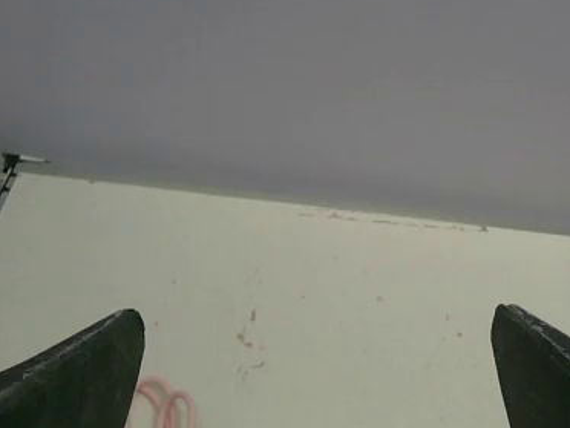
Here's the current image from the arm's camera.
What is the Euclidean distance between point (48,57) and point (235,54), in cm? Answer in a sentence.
Measured in 3D, the distance from point (48,57) to point (235,54) is 22.2 cm.

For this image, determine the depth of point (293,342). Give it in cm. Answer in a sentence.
In camera coordinates, point (293,342) has a depth of 67.7 cm.

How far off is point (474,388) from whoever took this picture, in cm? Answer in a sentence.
Measured from the camera, point (474,388) is 66.6 cm away.

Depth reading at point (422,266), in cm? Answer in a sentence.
In this image, the depth of point (422,266) is roughly 79.8 cm.

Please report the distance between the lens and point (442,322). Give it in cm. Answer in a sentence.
The z-distance from the camera to point (442,322) is 73.1 cm.

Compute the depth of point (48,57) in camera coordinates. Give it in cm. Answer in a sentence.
From the viewpoint of this photo, point (48,57) is 74.6 cm away.

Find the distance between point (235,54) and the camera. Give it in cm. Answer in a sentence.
The distance from the camera to point (235,54) comes out to 74.0 cm.

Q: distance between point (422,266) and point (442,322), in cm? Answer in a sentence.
Going straight from point (422,266) to point (442,322) covers 9.4 cm.

